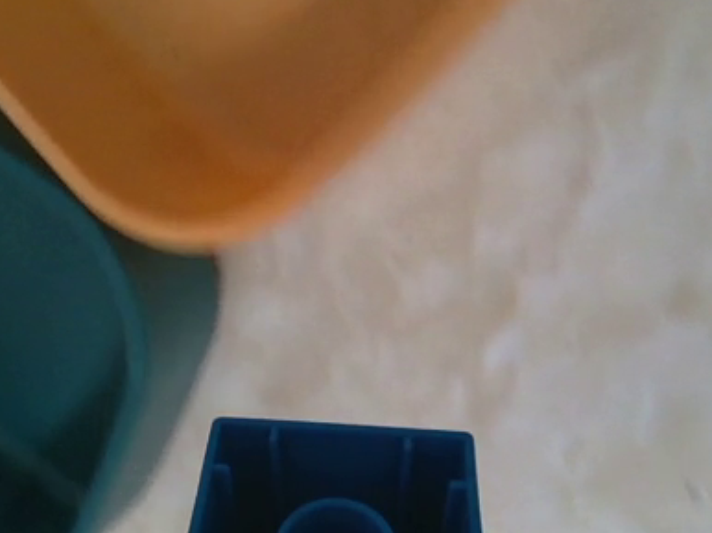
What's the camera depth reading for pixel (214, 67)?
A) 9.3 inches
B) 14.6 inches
A
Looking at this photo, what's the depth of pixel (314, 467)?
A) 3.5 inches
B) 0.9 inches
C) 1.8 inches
A
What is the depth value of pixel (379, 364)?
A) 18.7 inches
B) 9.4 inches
B
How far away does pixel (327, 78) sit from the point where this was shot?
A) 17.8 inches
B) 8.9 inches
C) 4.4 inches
B
